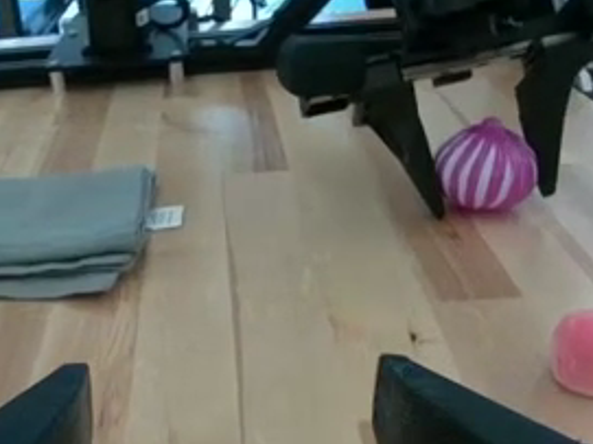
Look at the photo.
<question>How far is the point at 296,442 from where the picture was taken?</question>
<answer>26.5 cm</answer>
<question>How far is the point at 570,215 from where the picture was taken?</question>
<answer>42.3 cm</answer>
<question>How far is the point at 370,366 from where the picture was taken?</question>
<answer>30.5 cm</answer>
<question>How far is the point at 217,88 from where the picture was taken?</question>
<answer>62.3 cm</answer>
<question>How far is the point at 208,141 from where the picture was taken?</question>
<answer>51.8 cm</answer>
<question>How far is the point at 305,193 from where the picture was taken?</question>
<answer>44.7 cm</answer>
